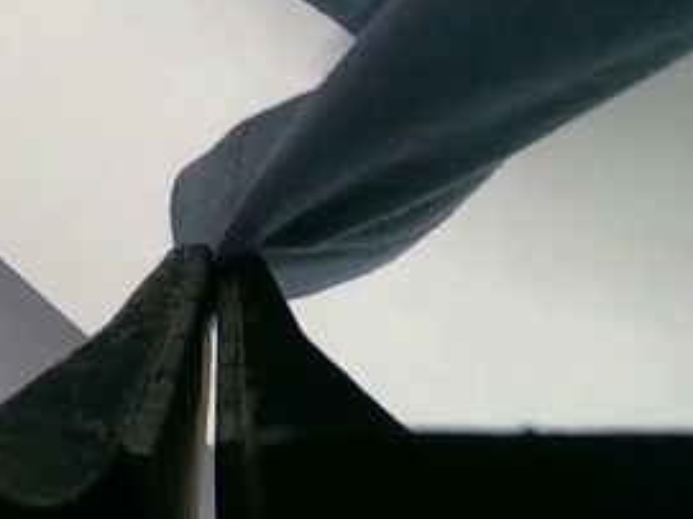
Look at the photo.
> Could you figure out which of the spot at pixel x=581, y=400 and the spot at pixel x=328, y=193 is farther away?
The spot at pixel x=581, y=400.
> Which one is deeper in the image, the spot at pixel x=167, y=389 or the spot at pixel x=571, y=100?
The spot at pixel x=571, y=100.
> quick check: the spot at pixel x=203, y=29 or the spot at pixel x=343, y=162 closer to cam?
The spot at pixel x=343, y=162.
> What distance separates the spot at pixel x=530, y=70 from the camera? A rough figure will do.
6in.
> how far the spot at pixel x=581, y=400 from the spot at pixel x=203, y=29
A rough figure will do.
5in.
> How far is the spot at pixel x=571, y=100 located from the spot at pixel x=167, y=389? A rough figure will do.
4in.
